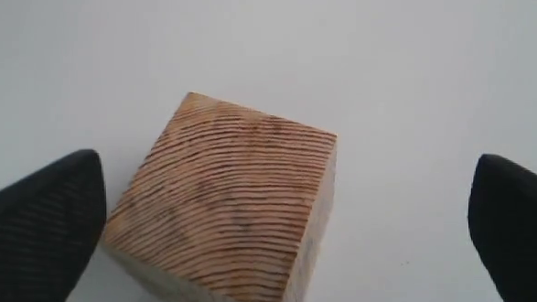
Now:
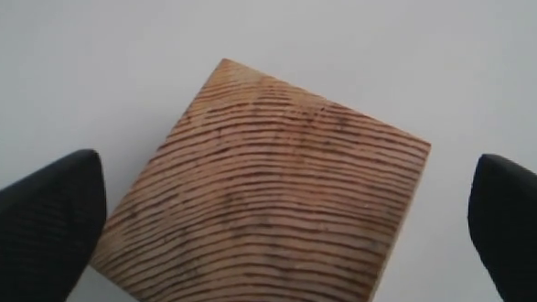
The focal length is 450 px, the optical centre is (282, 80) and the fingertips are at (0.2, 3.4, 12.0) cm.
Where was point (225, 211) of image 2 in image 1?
[200, 194]
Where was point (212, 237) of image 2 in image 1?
[192, 211]
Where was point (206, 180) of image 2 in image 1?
[184, 175]
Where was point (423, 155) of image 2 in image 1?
[331, 142]
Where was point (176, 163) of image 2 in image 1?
[160, 166]
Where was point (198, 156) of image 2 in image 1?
[177, 160]
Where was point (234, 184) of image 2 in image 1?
[205, 175]
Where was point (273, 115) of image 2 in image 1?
[228, 127]
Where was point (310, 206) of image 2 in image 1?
[259, 183]
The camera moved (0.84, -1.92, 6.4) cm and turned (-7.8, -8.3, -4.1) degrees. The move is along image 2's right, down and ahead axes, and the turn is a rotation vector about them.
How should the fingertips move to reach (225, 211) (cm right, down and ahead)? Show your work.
Same point in image 1: (200, 194)
Lens distortion: small
Corrected for the turn = (200, 194) rotated by (7.8, 8.3, 4.1) degrees = (262, 126)
Parallax in y = 126 - 211 = -85 px
Pixels from centre = 126 - 80 = 46 px
Depth = (focal length * move down - pixels from centre * move ahead) / parallax = (450 * (-1.92) - 46 * 6.4) / (-85) = (-864 - 294.4) / (-85) = -1158.4 / (-85) = 13.6 cm
Right of the camera = (x - centre x) * depth / focal length = (225 - 282) * 13.6 / 450 = -1.7 cm
Down from the camera = (y - centre y) * depth / focal length = (211 - 80) * 13.6 / 450 = 4.0 cm
Offset = (right, down, depth) - fingertips = (-1.7, 4.0, 13.6) - (0.2, 3.4, 12.0) = (-1.9, 0.6, 1.6) cm
Would closing now pinch that exact spot? maybe
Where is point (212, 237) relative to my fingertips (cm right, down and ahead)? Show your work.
Same point in image 1: (192, 211)
Lens distortion: small
Corrected for the turn = (192, 211) rotated by (7.8, 8.3, 4.1) degrees = (253, 141)
Parallax in y = 141 - 237 = -96 px
Pixels from centre = 141 - 80 = 61 px
Depth = (focal length * move down - pixels from centre * move ahead) / parallax = (450 * (-1.92) - 61 * 6.4) / (-96) = (-864 - 390.4) / (-96) = -1254.4 / (-96) = 13.1 cm
Right of the camera = (x - centre x) * depth / focal length = (212 - 282) * 13.1 / 450 = -2.0 cm
Down from the camera = (y - centre y) * depth / focal length = (237 - 80) * 13.1 / 450 = 4.6 cm
Offset = (right, down, depth) - fingertips = (-2.0, 4.6, 13.1) - (0.2, 3.4, 12.0) = (-2.2, 1.2, 1.1) cm
Would closing now pinch that exact spot? maybe
